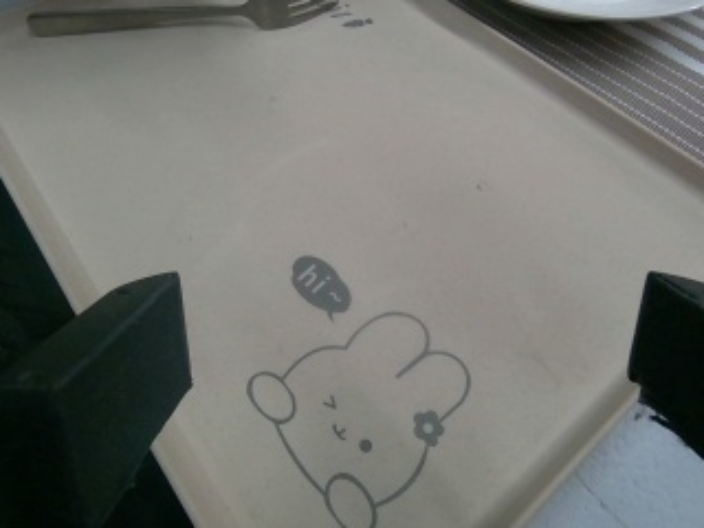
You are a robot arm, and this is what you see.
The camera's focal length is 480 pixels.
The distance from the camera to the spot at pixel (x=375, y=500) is 16.2 cm.
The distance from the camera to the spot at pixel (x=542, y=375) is 18.5 cm.
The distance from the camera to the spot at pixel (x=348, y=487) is 16.4 cm.
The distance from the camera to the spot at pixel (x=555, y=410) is 17.7 cm.
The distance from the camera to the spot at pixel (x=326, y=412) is 17.7 cm.
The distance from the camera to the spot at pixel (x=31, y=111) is 26.0 cm.
